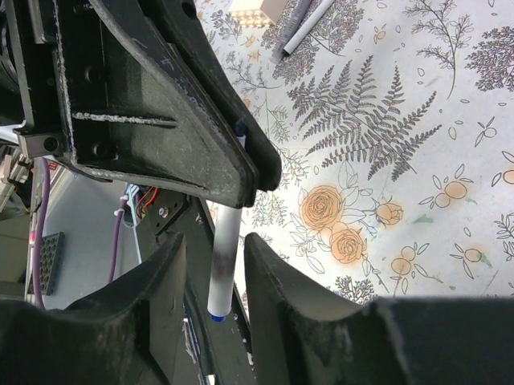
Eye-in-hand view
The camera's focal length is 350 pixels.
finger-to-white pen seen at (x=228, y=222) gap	0.018 meters
